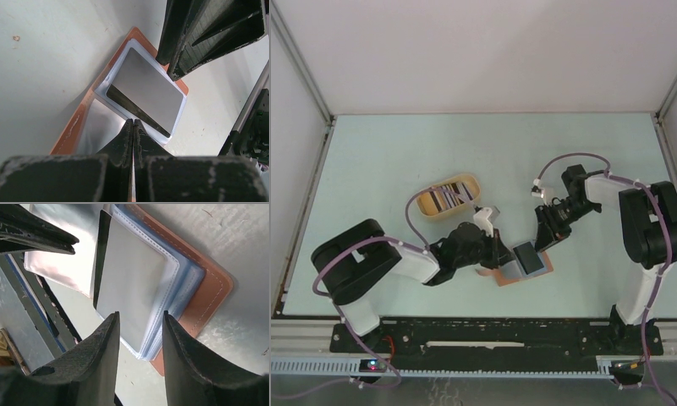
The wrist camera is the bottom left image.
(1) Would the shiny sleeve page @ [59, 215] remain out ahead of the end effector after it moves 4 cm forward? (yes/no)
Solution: Yes.
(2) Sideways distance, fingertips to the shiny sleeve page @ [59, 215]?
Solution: With respect to the gripper tips, the lateral displacement of the shiny sleeve page @ [59, 215] is 5.6 cm left.
